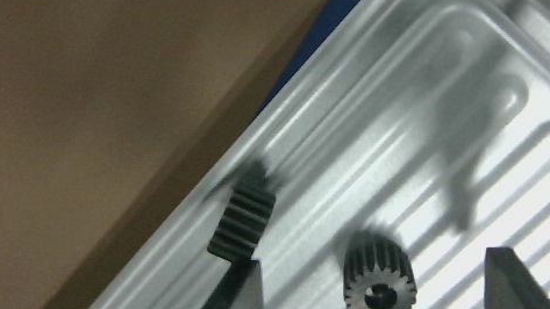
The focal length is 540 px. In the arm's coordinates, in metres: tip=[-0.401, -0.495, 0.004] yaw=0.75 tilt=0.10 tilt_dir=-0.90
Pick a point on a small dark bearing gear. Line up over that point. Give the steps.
Small dark bearing gear: pixel (381, 294)
Where the gripper would land: (370, 274)
Gap right in the picture ≈ 0.003 m
Gap up in the picture ≈ -0.007 m
Picture right, in the arm's axes = (cos(yaw), sin(yaw)) = (cos(0.75), sin(0.75)) = (0.732, 0.682)
Picture up, in the arm's axes = (-sin(yaw), cos(yaw)) = (-0.682, 0.732)
Move = gap right × picture right + gap up × picture up = 0.003 × (0.732, 0.682) + (-0.007) × (-0.682, 0.732) = (0.007, -0.003) m
Goal = tip + move = (-0.401, -0.495) + (0.007, -0.003) = (-0.394, -0.498) m
Length of the move = √(0.007² + (-0.003)²) = 0.008 m
Lined up to begin with (within 0.02 m)? 0.008 < 0.02, so yes
